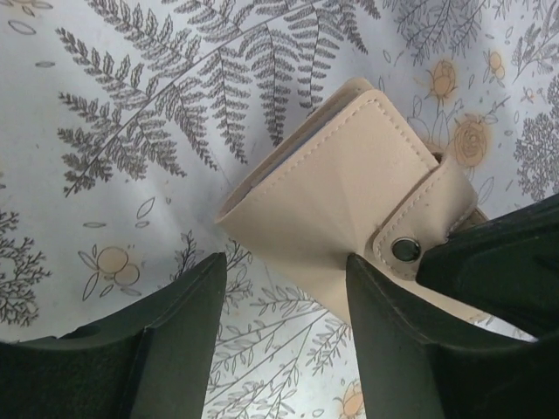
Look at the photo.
viewer distance to the snap at (406, 250) (centimeters)	12.9
estimated depth of the card holder at (330, 192) (centimeters)	12.6
camera depth of the surface at (356, 376) (centimeters)	18.4
the surface at (388, 257) depth value (centimeters)	13.1
the surface at (371, 22) minus the surface at (380, 370) depth (centimeters)	8.2
depth to the surface at (295, 27) (centimeters)	16.0
farther target (the surface at (183, 377), the surface at (158, 240))	surface at (158, 240)
